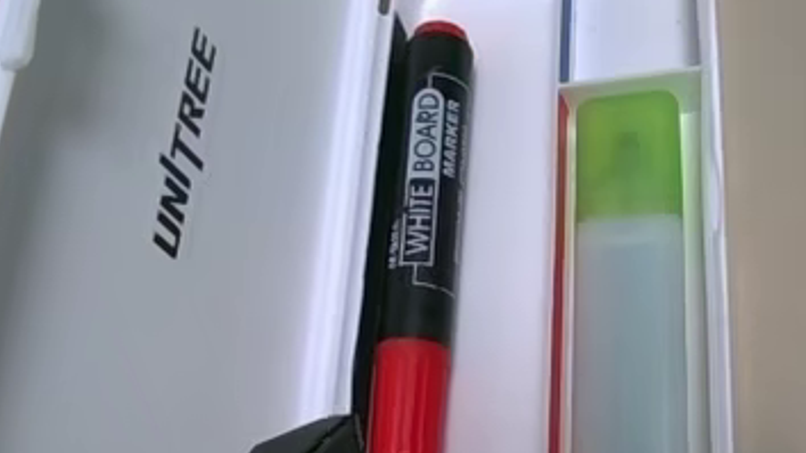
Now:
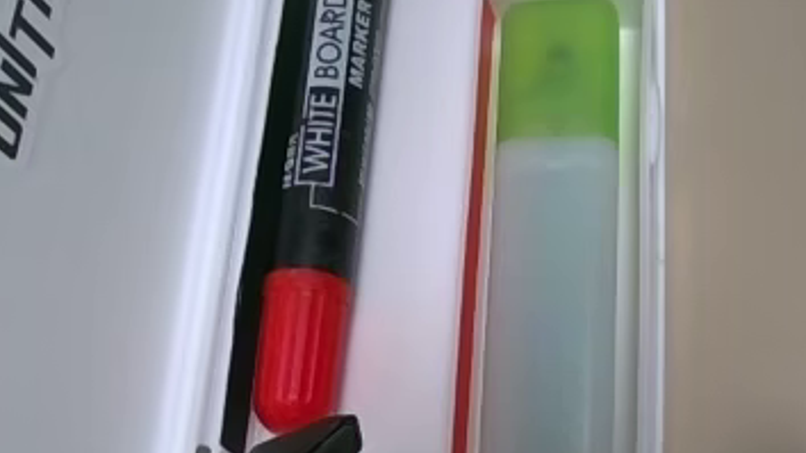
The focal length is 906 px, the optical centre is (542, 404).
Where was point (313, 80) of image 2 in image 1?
[411, 173]
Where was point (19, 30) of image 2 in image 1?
[177, 151]
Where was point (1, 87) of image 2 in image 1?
[164, 199]
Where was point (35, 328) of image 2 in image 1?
[193, 400]
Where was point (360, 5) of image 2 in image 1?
[450, 105]
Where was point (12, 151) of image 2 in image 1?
[173, 251]
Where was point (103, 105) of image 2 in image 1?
[240, 206]
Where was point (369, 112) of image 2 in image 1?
[461, 198]
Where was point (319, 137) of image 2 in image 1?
[419, 223]
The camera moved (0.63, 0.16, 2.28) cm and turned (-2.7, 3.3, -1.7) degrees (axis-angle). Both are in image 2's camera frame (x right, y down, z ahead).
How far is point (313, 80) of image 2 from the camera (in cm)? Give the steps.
In image 1: (411, 173)
Lens distortion: small
With the camera's turn undone = (411, 173) rotated by (2.7, -3.3, 1.7) degrees = (363, 120)
Shift in x = 363 − 313 = 50 px
Pixels from centre = 363 − 542 = -179 px
Depth = (focal length × move right − pixels from centre × move ahead) ÷ shift = (906 × 0.63 − (-179) × 2.28) ÷ 50 = (570.78 − (-408.12)) ÷ 50 = 978.9 ÷ 50 = 19.6 cm
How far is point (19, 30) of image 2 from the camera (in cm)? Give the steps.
In image 1: (177, 151)
Lens distortion: small
With the camera's turn undone = (177, 151) rotated by (2.7, -3.3, 1.7) degrees = (118, 85)
Shift in x = 118 − 19 = 99 px
Pixels from centre = 118 − 542 = -424 px
Depth = (focal length × move right − pixels from centre × move ahead) ÷ shift = (906 × 0.63 − (-424) × 2.28) ÷ 99 = (570.78 − (-966.72)) ÷ 99 = 1537.5 ÷ 99 = 15.5 cm
